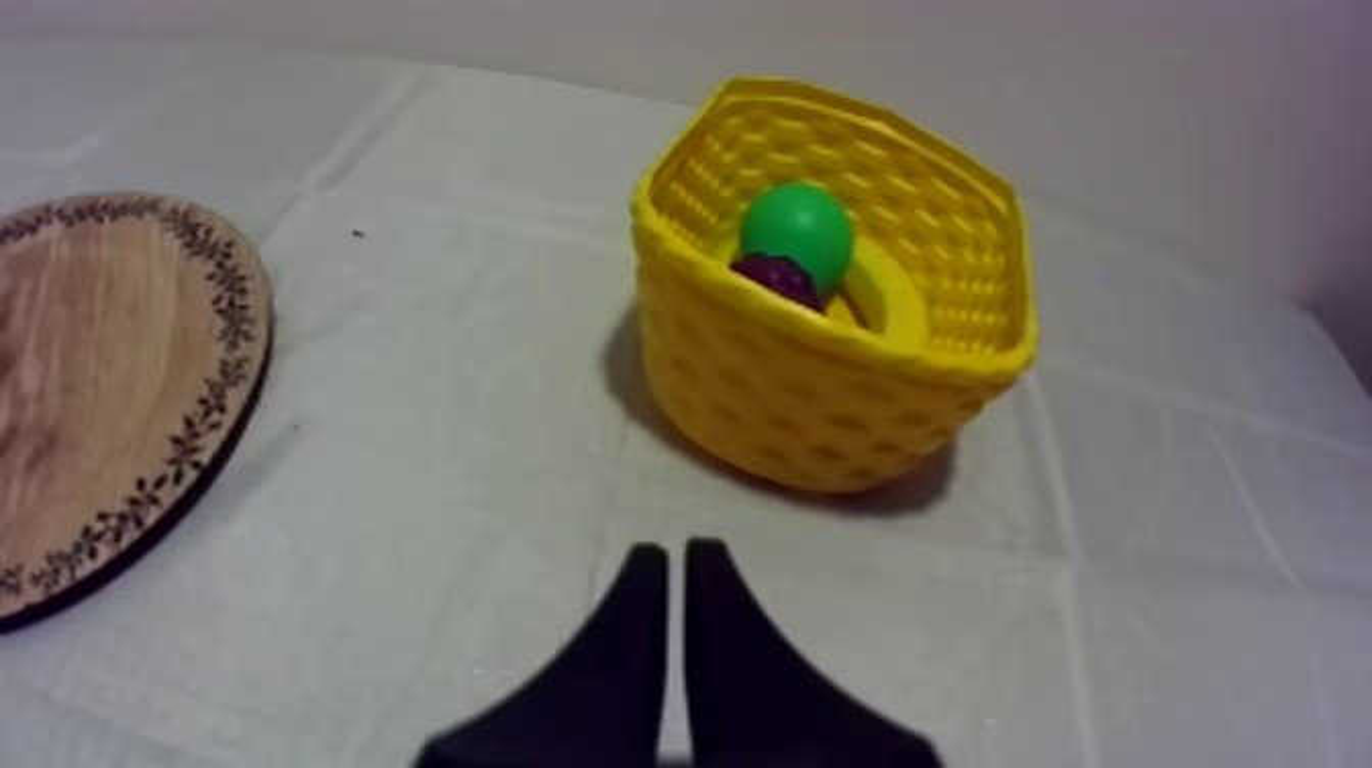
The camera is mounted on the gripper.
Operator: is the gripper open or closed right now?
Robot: it's closed or very nearly so, with just a thin gap between the fingers.
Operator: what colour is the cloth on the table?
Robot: white or light grey
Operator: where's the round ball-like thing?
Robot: it's in the basket, next to a dark purple thing.
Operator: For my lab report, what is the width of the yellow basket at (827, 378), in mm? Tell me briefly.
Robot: That'd be about 163 mm.
